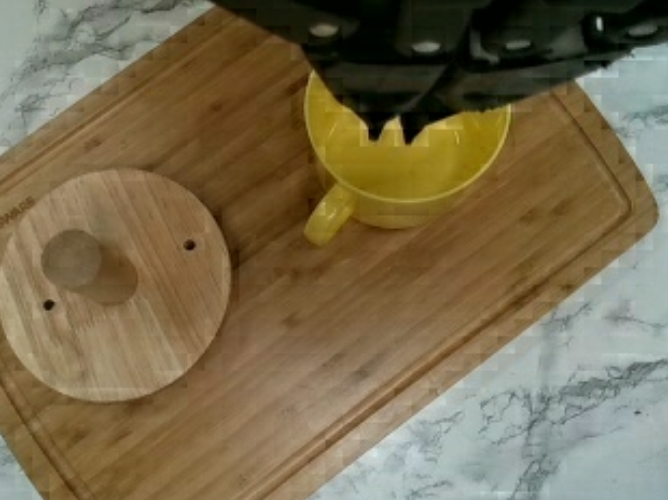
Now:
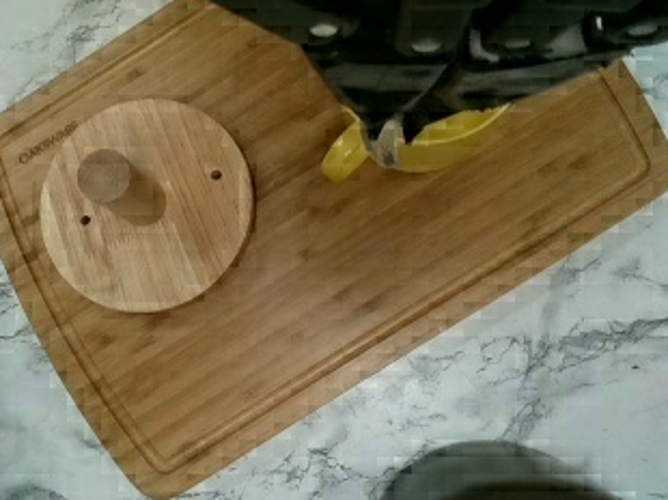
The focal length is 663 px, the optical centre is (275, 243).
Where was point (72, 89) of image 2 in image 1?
[25, 162]
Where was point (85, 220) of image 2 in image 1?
[48, 305]
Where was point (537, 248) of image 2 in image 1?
[528, 299]
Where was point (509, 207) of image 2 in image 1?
[495, 258]
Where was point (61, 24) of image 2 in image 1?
[8, 95]
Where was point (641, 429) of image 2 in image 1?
[650, 478]
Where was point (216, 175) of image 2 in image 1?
[190, 246]
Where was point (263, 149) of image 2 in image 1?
[237, 214]
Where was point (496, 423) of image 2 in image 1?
[504, 485]
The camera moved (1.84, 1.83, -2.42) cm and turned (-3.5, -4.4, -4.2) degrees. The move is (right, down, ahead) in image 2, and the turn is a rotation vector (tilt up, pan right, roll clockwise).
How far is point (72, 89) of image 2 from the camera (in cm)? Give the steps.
In image 1: (25, 162)
Lens distortion: small
Without the rotation = (25, 162) rotated by (3.5, 4.4, 4.2) degrees = (87, 107)
Disparity in y = 107 - 89 = 18 px
Pixels from centre = 107 - 243 = -136 px
Depth = (focal length · move down - pixels from centre · move ahead) / disparity = (663 · 1.83 - (-136) · (-2.42)) / 18 = (1213.29 - 329.12) / 18 = 884.17 / 18 = 49.1 cm
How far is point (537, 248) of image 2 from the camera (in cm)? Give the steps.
In image 1: (528, 299)
Lens distortion: small
Without the rotation = (528, 299) rotated by (3.5, 4.4, 4.2) degrees = (583, 280)
Disparity in x = 583 - 537 = 46 px
Pixels from centre = 583 - 275 = 308 px
Depth = (focal length · move right - pixels from centre · move ahead) / disparity = (663 · 1.84 - 308 · (-2.42)) / 46 = (1219.92 - (-745.36)) / 46 = 1965.28 / 46 = 42.7 cm
